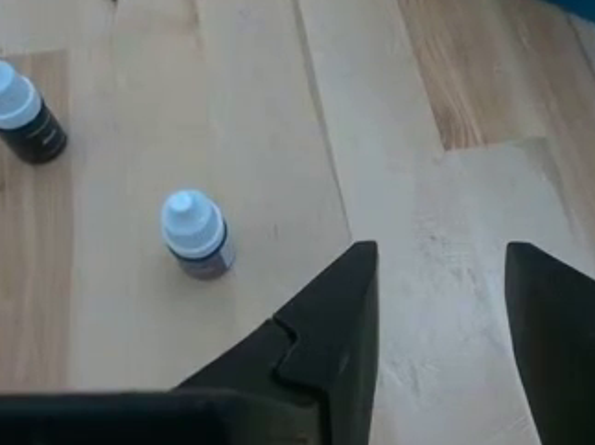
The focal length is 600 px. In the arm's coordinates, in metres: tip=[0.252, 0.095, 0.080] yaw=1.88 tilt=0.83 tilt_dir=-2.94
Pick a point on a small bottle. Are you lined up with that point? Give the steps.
Small bottle: at (8, 102)
Going straight down, the gripper lands at: (380, 353)
Gap right in the image ≈ -0.120 m
Gap up in the image ≈ 0.067 m
Image right, in the arm's axes = (cos(yaw), sin(yaw)) = (cos(1.88), sin(1.88)) = (-0.304, 0.953)
Image up, in the arm's axes = (-sin(yaw), cos(yaw)) = (-0.953, -0.304)
Move = gap right * image right + gap up * image up = -0.120 * (-0.304, 0.953) + 0.067 * (-0.953, -0.304) = (-0.027, -0.135) m
Goal = tip + move = (0.252, 0.095) + (-0.027, -0.135) = (0.225, -0.040) m
Length of the move = sqrt((-0.027)^2 + (-0.135)^2) = 0.138 m
Lined up (within 0.02 m)? 0.138 >= 0.02, so no
